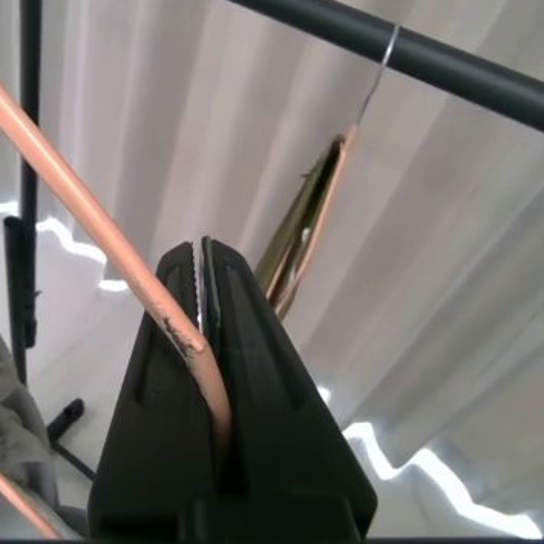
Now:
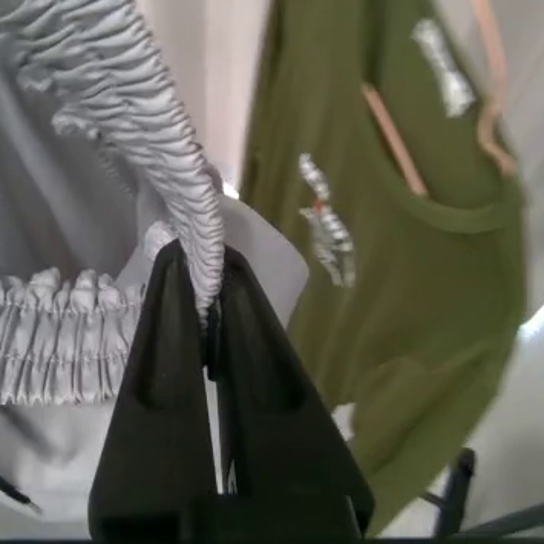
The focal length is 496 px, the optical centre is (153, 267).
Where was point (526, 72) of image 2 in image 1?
[418, 254]
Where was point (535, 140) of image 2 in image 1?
[419, 309]
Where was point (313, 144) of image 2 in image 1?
hidden
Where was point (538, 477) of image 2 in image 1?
out of view
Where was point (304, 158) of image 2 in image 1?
hidden
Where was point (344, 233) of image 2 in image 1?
hidden
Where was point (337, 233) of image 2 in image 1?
hidden
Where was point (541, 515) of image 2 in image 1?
out of view
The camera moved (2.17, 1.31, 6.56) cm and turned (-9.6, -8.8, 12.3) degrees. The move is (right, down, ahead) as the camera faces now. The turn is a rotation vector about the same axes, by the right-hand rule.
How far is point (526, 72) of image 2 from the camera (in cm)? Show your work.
In image 1: (418, 254)
Lens distortion: too large to triangulate
Depth by eye: about 85.2 cm
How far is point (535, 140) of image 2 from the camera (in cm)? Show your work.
In image 1: (419, 309)
Lens distortion: too large to triangulate
Depth by eye: about 91.9 cm
